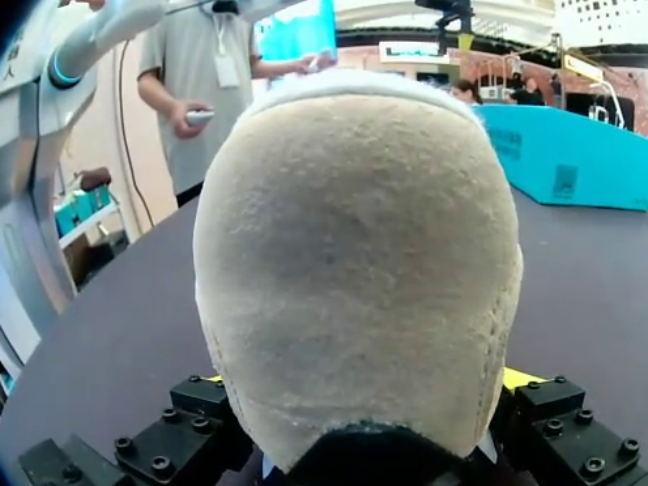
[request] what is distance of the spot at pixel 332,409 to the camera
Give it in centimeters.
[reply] About 4.5 centimeters.
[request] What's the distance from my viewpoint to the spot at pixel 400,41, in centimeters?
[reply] About 431.2 centimeters.
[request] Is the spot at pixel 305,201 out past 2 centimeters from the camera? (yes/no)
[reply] Yes.
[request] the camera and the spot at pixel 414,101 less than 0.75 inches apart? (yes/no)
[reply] No.
